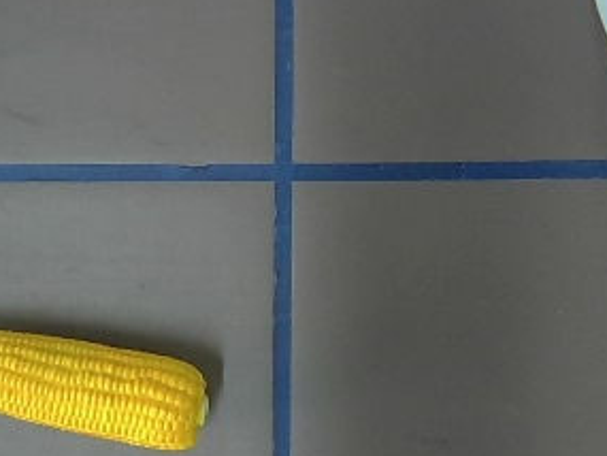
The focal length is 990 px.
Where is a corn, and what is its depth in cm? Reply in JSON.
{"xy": [126, 397], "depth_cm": 51.6}
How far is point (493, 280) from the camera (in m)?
0.542
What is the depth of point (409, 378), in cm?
55.2
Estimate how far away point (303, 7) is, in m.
0.533
